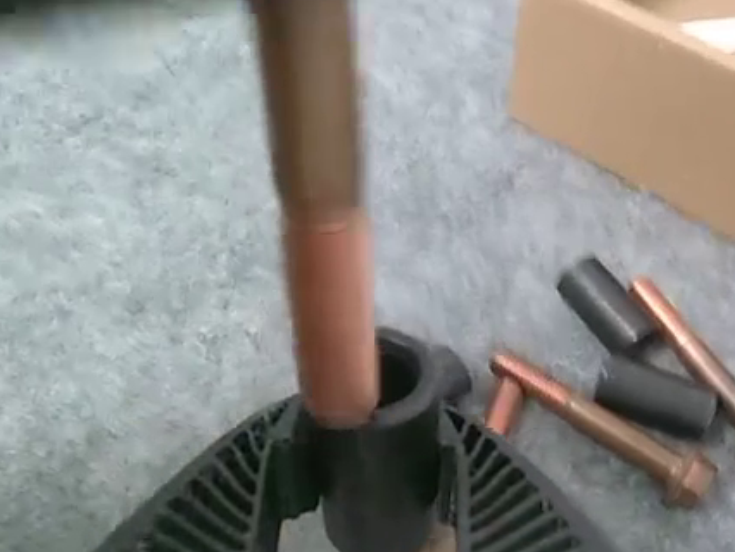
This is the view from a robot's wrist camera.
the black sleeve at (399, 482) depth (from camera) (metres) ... 0.117
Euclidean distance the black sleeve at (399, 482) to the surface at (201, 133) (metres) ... 0.235
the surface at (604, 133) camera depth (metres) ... 0.294
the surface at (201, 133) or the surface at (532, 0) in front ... surface at (532, 0)
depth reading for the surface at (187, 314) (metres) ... 0.272
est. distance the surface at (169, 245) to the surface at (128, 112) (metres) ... 0.074
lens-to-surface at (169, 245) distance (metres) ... 0.290
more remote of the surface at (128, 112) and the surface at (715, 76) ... surface at (128, 112)
